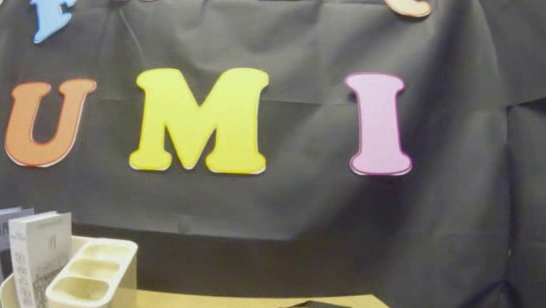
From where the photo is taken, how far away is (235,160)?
0.803 meters

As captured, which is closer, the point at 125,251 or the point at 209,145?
the point at 125,251

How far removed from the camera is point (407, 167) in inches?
29.97

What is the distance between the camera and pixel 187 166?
0.800 m

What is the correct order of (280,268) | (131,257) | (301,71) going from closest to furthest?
1. (131,257)
2. (280,268)
3. (301,71)

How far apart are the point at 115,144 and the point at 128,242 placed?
362 mm

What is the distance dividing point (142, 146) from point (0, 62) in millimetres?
733

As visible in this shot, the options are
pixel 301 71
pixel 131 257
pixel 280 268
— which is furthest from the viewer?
pixel 301 71

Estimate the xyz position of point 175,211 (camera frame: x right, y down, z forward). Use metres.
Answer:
(-0.239, 0.155, 0.769)

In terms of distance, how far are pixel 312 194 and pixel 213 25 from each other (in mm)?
609

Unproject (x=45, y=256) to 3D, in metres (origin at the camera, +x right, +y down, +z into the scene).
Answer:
(-0.358, 0.169, 0.401)

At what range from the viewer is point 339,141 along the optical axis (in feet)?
2.626

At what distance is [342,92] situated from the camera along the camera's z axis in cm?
84.0

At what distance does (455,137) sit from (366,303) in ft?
1.822

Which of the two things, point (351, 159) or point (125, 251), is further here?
point (351, 159)

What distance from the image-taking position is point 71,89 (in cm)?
82.4

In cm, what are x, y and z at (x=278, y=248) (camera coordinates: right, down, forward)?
(1.8, 25.6, 76.5)

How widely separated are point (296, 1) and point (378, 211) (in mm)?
725

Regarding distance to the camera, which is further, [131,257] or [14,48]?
[14,48]

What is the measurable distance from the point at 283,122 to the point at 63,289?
0.643m

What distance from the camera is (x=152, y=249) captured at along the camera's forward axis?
0.748 meters

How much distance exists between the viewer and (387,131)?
2.578ft

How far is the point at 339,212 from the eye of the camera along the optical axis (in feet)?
2.548
